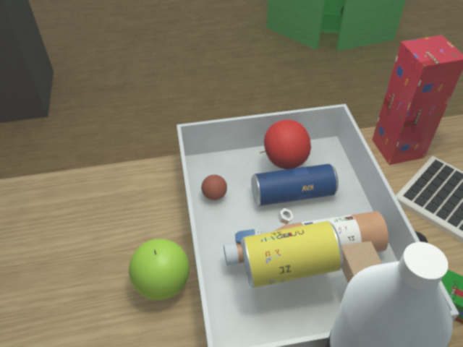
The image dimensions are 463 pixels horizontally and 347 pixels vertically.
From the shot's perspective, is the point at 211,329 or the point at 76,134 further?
the point at 76,134

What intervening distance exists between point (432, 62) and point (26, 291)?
0.671m

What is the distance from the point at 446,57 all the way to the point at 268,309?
44.7 centimetres

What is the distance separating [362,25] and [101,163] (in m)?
1.396

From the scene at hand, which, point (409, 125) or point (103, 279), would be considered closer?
point (103, 279)

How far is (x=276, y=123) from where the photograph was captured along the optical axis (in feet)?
2.420

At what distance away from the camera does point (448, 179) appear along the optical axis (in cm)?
76.9

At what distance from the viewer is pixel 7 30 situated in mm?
1659

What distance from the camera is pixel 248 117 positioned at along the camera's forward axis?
789 mm

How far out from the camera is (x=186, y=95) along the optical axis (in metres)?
2.059

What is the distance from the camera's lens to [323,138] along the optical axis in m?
0.856

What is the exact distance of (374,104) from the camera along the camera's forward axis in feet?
6.575

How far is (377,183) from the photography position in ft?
2.324

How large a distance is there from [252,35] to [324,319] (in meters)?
1.999

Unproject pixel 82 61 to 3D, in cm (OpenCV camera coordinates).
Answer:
(-73.5, -55.0, 224.8)

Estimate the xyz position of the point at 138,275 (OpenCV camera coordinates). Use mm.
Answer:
(-121, 134, 597)

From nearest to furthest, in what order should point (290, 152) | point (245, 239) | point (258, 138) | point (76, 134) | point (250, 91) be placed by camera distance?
point (245, 239) → point (290, 152) → point (258, 138) → point (76, 134) → point (250, 91)
